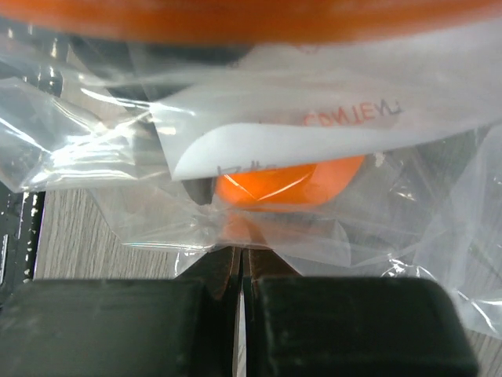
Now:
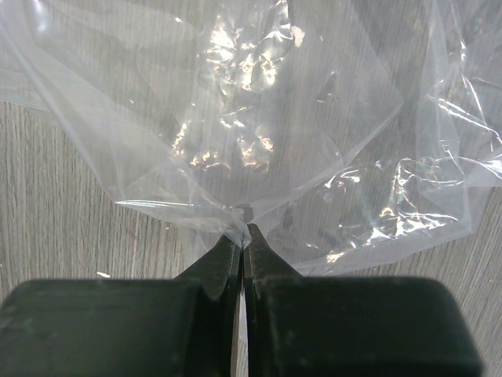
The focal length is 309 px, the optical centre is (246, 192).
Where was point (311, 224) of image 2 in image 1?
hidden
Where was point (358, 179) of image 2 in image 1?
hidden
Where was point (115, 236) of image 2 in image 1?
hidden
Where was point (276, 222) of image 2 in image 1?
hidden
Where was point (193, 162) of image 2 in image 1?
hidden
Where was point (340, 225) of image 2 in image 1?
hidden
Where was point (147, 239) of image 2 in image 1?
hidden
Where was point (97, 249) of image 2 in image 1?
hidden
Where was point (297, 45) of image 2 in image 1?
[377, 166]
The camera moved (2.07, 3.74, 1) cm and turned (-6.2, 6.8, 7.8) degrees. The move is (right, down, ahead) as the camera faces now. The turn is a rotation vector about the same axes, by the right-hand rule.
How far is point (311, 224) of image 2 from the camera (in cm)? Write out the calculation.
Match in image 1: hidden, so can't triangulate
Depth ≈ 18.9 cm
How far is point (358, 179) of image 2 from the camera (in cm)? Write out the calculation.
Match in image 1: hidden, so can't triangulate
Depth ≈ 18.1 cm
